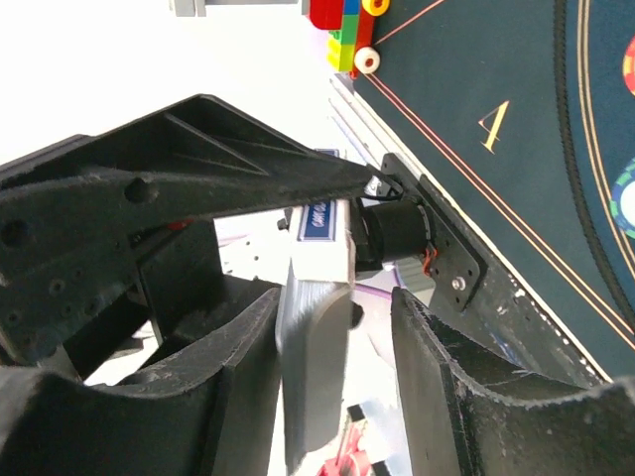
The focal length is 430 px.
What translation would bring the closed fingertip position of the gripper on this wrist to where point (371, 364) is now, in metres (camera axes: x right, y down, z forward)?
(0.083, 0.178, 0.549)

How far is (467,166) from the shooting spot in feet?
1.261

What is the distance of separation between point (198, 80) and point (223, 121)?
1.534ft

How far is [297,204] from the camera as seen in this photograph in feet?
0.502

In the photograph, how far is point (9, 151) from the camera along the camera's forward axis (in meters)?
0.583

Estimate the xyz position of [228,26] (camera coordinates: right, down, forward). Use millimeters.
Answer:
(-113, -271, 559)

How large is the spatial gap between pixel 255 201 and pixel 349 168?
0.040 metres

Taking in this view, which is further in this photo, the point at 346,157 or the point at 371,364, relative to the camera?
the point at 371,364

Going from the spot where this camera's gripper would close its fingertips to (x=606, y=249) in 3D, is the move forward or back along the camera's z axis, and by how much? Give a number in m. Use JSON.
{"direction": "forward", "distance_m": 0.115}

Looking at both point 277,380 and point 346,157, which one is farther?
point 346,157

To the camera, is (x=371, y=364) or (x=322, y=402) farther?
(x=371, y=364)

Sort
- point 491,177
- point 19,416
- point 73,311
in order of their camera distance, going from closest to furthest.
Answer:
1. point 19,416
2. point 73,311
3. point 491,177

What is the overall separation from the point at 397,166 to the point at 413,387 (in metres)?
0.414

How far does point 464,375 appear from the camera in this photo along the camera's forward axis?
0.241 feet

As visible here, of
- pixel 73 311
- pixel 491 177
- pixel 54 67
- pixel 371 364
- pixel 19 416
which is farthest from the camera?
pixel 371 364

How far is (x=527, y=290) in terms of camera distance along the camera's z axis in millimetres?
341

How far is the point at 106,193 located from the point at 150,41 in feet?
1.642

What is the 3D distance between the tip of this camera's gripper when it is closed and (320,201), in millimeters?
42

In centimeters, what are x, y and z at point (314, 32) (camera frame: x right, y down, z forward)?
(-0.4, -28.1, 59.0)

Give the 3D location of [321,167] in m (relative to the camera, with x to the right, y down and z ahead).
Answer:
(0.002, -0.027, 0.164)

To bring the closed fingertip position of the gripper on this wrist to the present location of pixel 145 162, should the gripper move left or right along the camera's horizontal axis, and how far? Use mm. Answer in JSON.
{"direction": "left", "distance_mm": 68}

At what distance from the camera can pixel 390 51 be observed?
1.559 ft

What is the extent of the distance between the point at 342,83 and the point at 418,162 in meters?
0.217

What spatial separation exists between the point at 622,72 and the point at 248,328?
256 millimetres

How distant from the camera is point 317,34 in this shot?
593 mm

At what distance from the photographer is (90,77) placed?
0.554m

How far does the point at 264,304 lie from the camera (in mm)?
124
